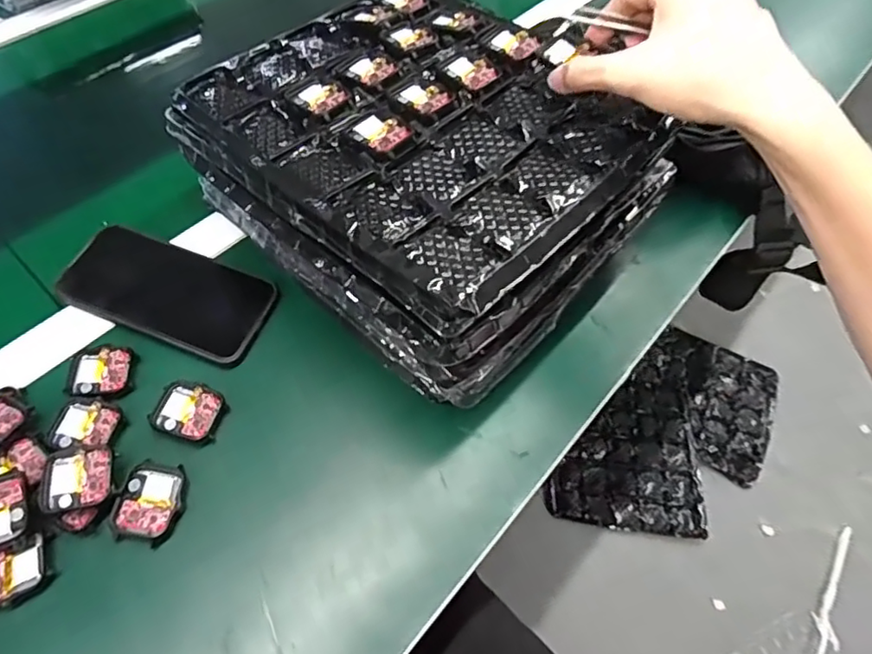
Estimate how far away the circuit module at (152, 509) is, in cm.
36.4
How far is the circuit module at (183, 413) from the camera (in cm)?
40.0
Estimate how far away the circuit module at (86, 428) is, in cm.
39.0
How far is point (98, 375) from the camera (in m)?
0.412
